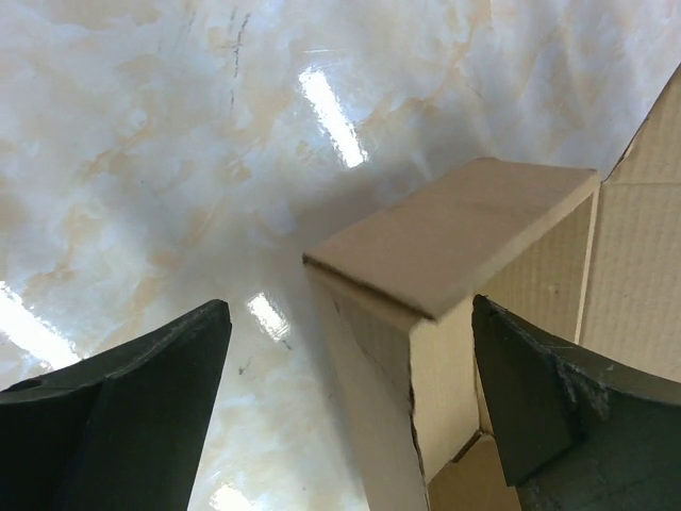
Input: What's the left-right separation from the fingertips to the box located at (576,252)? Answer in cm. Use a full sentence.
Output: The TCP must translate sideways to align with the box located at (576,252), by 8.7 centimeters to the right.
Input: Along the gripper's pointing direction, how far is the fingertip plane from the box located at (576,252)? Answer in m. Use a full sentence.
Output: Depth-wise, along the approach, the box located at (576,252) lies in front of the fingers by 0.023 meters.
